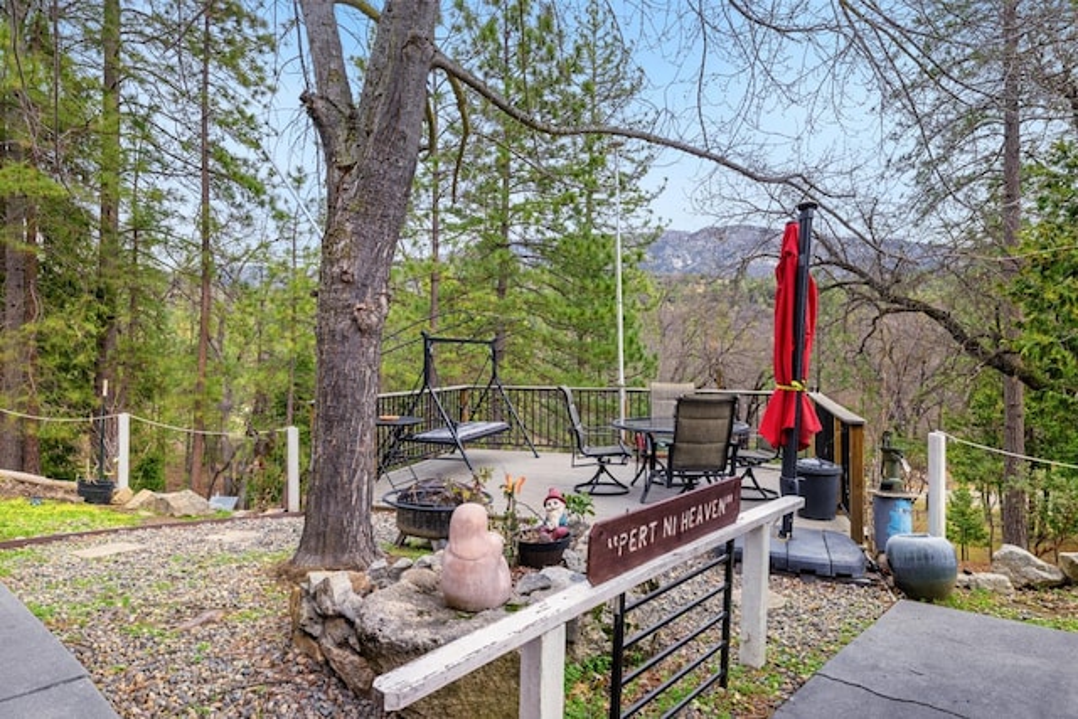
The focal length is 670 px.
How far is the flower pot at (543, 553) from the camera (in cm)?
333.8
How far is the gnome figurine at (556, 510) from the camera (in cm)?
350.8
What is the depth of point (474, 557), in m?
2.289
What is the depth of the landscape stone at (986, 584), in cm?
409.4
